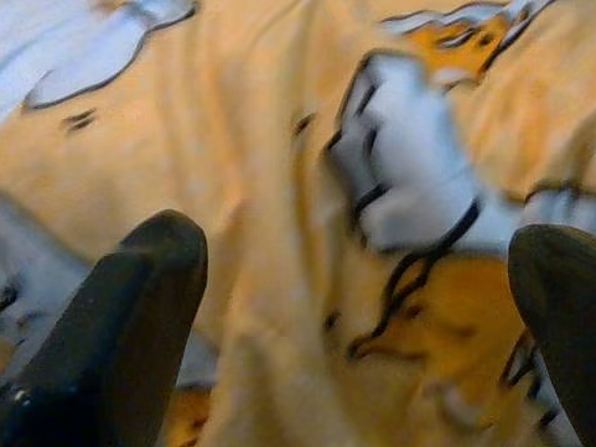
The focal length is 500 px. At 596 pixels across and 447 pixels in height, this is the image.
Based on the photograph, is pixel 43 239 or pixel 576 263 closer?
pixel 576 263

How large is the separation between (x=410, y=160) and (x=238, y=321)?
0.13 meters

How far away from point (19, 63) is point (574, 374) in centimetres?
50.1

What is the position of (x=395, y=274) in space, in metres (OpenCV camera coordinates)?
(0.052, 0.027, 0.265)

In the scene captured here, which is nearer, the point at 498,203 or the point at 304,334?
the point at 498,203

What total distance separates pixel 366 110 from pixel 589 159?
0.371 ft

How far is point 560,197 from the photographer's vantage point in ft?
0.78

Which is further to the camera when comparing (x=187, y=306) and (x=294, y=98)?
(x=294, y=98)

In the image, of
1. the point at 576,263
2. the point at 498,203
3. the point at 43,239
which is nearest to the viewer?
the point at 576,263

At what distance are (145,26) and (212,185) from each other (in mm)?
168

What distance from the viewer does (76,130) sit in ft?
1.15

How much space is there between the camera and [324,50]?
287 millimetres

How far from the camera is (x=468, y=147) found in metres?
0.25

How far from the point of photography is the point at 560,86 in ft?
0.87

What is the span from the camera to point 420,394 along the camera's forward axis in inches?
11.52

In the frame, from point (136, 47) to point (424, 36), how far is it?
215 mm

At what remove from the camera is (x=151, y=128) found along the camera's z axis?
330mm

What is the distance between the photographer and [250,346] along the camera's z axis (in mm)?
280

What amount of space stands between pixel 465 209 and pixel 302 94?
11.7 centimetres

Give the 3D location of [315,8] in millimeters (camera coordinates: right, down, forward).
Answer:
(11, -133, 301)

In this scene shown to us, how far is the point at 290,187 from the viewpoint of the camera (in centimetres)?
27.2

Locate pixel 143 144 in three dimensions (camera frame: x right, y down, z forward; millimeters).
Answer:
(-100, -52, 327)

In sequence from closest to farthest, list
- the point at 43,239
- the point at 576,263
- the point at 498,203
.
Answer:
the point at 576,263 → the point at 498,203 → the point at 43,239
